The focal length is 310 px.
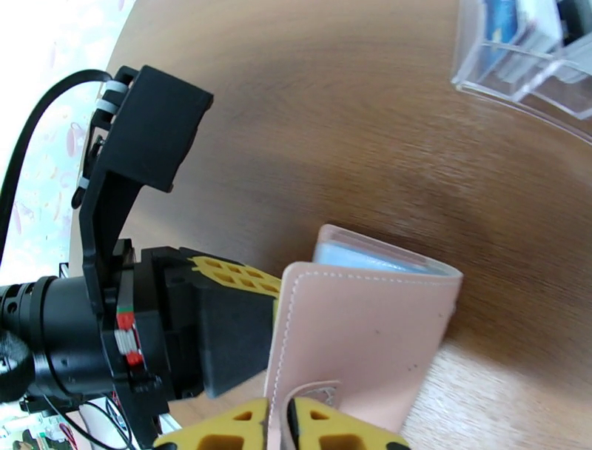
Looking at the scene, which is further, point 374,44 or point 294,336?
point 374,44

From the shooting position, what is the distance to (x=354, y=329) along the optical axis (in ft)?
0.309

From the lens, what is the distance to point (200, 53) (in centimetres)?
22.9

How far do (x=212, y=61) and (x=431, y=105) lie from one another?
18.3cm

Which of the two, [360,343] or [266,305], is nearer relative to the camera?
[360,343]

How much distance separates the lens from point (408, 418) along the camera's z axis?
0.447ft

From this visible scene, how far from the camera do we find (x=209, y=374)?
0.122m

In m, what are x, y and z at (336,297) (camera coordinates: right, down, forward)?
(0.013, 0.015, 0.087)

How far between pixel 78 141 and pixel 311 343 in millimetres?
590

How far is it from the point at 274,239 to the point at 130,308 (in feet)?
0.343

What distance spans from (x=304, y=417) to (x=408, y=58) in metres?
0.166

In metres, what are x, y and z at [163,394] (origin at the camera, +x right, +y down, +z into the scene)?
(-0.046, 0.054, 0.095)

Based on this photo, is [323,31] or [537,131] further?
[323,31]

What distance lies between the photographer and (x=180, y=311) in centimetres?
11.3

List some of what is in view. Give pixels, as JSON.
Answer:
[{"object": "clear rack", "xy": [518, 89]}]

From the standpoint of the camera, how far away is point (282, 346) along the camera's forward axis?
0.278 ft

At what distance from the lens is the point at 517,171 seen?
0.108 m

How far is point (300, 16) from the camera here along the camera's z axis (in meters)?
0.170
